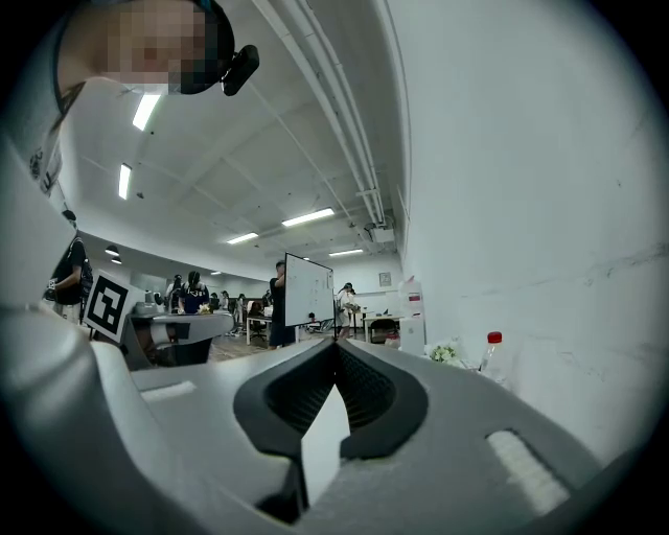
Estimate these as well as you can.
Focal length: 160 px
further back: the point at [256, 187] or the point at [445, 307] = the point at [256, 187]
proximity winner the point at [310, 191] vs the point at [387, 135] = the point at [387, 135]
line length the point at [310, 191] to the point at [387, 135] = 1.92 m
camera-to-point at [411, 187] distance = 1.38 m
3D dist the point at [445, 307] to the point at [256, 187] = 3.81 m
